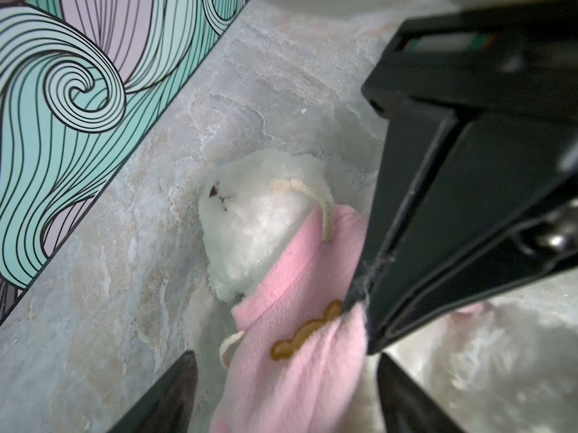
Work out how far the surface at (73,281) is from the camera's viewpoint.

The surface at (73,281) sits about 31.1 cm away.

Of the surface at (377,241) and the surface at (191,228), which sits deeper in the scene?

The more distant is the surface at (191,228).

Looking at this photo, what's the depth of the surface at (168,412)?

About 6.9 cm from the camera.

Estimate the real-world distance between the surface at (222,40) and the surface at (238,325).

52.2 cm or so.

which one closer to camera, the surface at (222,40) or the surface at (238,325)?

The surface at (238,325) is in front.

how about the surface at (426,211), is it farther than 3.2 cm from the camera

yes

